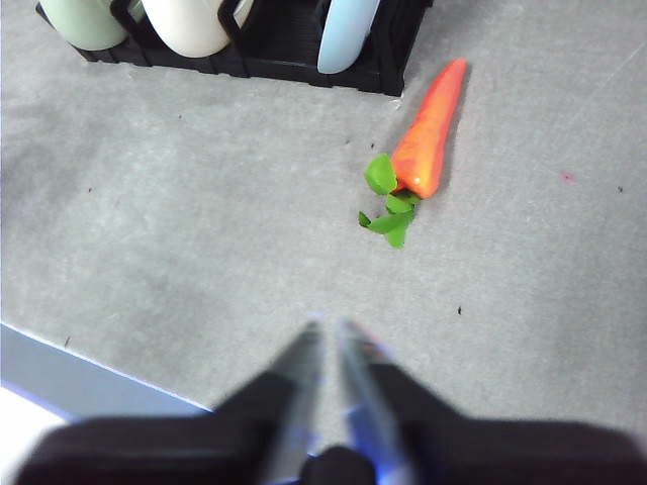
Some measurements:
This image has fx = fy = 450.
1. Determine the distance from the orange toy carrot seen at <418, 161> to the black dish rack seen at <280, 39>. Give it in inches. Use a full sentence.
A straight line from the orange toy carrot seen at <418, 161> to the black dish rack seen at <280, 39> would be 8.7 in long.
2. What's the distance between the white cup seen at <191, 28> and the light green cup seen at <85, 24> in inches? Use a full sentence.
The distance of the white cup seen at <191, 28> from the light green cup seen at <85, 24> is about 6.9 in.
